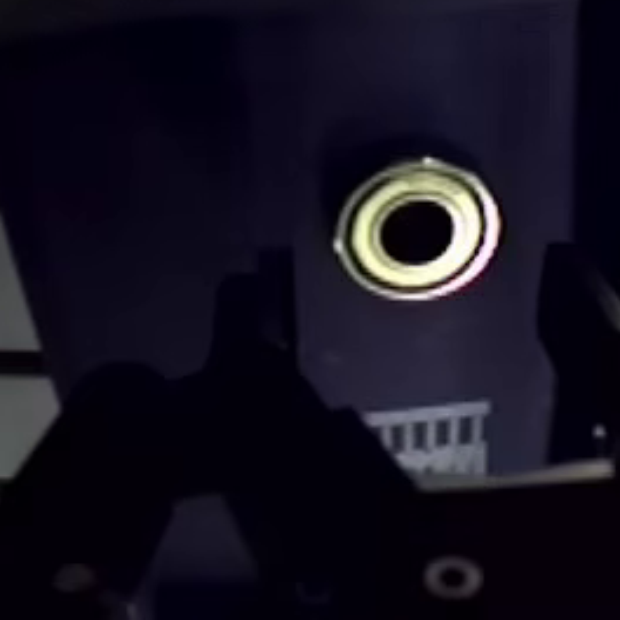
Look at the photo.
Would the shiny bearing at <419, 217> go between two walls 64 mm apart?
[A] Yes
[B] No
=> [A] Yes
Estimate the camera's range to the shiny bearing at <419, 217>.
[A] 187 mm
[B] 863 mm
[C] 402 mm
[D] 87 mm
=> [A] 187 mm
